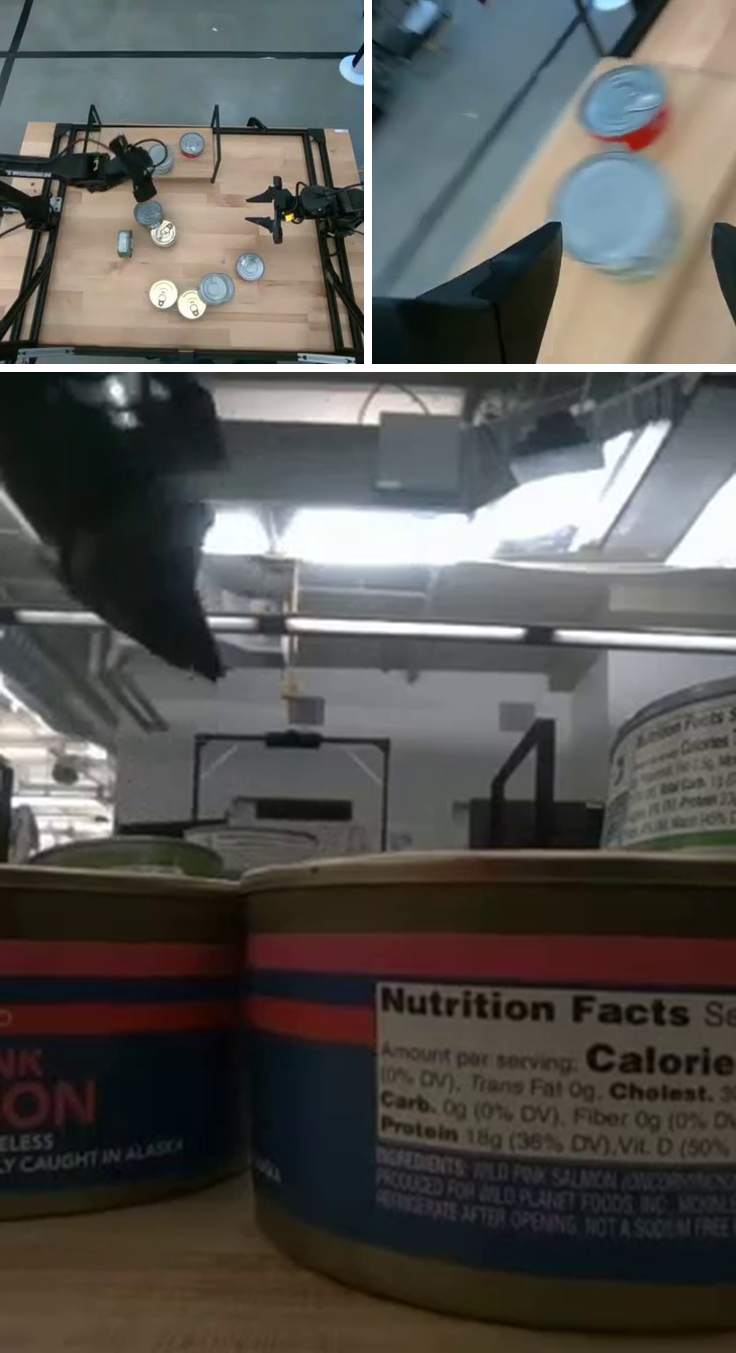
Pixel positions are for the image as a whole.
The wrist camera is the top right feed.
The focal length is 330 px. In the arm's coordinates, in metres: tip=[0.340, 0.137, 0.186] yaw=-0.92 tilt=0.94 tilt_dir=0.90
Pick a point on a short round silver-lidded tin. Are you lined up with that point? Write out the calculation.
Short round silver-lidded tin: at (617, 214)
Spot straight below the gripper: (694, 327)
Offset right in the picture ≈ -0.031 m
Offset up in the picture ≈ 0.055 m
Picture right, in the arm's axes = (cos(yaw), sin(yaw)) = (cos(-0.92), sin(-0.92)) = (0.606, -0.796)
Picture up, in the arm's axes = (-sin(yaw), cos(yaw)) = (0.796, 0.606)
Move = offset right * picture right + offset up * picture up = -0.031 * (0.606, -0.796) + 0.055 * (0.796, 0.606) = (0.025, 0.058) m
Goal = tip + move = (0.340, 0.137) + (0.025, 0.058) = (0.365, 0.195) m
Length of the move = sqrt(0.025^2 + 0.058^2) = 0.063 m
Lined up (within 0.02 m)? 0.063 >= 0.02, so no
